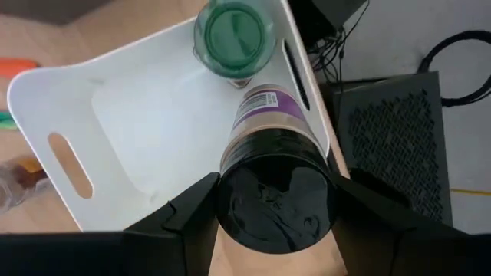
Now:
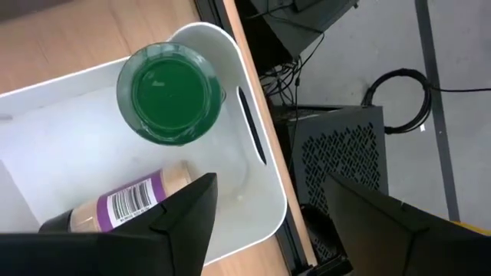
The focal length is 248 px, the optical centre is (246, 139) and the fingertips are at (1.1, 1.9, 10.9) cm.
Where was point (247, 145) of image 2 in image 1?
[293, 96]
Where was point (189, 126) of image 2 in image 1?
[251, 60]
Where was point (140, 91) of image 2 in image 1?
[212, 35]
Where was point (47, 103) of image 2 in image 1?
[127, 68]
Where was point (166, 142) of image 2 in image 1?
[233, 76]
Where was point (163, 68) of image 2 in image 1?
[228, 14]
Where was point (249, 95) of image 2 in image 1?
[294, 45]
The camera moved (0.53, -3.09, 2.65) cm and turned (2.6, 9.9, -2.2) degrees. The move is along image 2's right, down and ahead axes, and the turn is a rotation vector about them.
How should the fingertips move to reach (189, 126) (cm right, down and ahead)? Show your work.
Match in image 1: (251, 60)
Lens distortion: small
Without the rotation = (251, 60) rotated by (-2.6, -9.9, 2.2) degrees = (211, 71)
Parallax in y = 71 − 126 = -55 px
Pixels from centre = 71 − 139 = -68 px
Depth = (focal length × move down − pixels from centre × move ahead) ÷ parallax = (248 × (-3.09) − (-68) × 2.65) ÷ (-55) = (-766.32 − (-180.2)) ÷ (-55) = -586.12 ÷ (-55) = 10.7 cm
Right of the camera = (x − centre x) × depth ÷ focal length = (189 − 246) × 10.7 ÷ 248 = -2.5 cm
Down from the camera = (y − centre y) × depth ÷ focal length = (126 − 139) × 10.7 ÷ 248 = -0.6 cm
From the fingertips = (right, down, depth) − fingertips = (-2.5, -0.6, 10.7) − (1.1, 1.9, 10.9) = (-3.6, -2.5, -0.2) cm
Between the fingers? no
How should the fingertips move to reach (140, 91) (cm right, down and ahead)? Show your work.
Match in image 1: (212, 35)
Lens distortion: small
Without the rotation = (212, 35) rotated by (-2.6, -9.9, 2.2) degrees = (172, 42)
Parallax in y = 42 − 91 = -49 px
Pixels from centre = 42 − 139 = -97 px
Depth = (focal length × move down − pixels from centre × move ahead) ÷ parallax = (248 × (-3.09) − (-97) × 2.65) ÷ (-49) = (-766.32 − (-257.05)) ÷ (-49) = -509.27 ÷ (-49) = 10.4 cm
Right of the camera = (x − centre x) × depth ÷ focal length = (140 − 246) × 10.4 ÷ 248 = -4.4 cm
Down from the camera = (y − centre y) × depth ÷ focal length = (91 − 139) × 10.4 ÷ 248 = -2.0 cm
From the fingertips = (right, down, depth) − fingertips = (-4.4, -2.0, 10.4) − (1.1, 1.9, 10.9) = (-5.5, -3.9, -0.5) cm
Between the fingers? no
